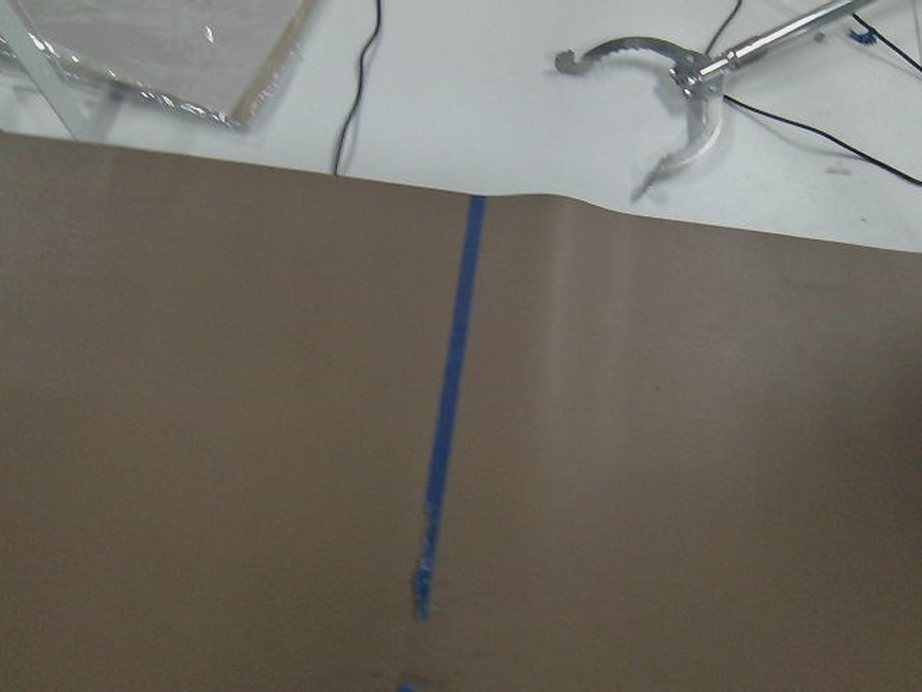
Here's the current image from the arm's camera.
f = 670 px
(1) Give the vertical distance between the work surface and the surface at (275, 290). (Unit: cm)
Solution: 10.1 cm
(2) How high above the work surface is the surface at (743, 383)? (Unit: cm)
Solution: 10.1 cm
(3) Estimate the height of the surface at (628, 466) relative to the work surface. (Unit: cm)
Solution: 10.0 cm
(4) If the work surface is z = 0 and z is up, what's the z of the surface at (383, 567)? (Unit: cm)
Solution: 10.0 cm
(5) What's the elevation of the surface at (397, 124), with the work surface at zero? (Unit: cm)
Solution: 0.0 cm
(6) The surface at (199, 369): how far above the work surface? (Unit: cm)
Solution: 10.1 cm
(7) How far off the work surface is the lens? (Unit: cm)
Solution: 47.2 cm
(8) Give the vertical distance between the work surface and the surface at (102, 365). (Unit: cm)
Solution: 10.1 cm
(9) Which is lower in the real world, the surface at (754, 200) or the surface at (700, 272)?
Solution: The surface at (754, 200)
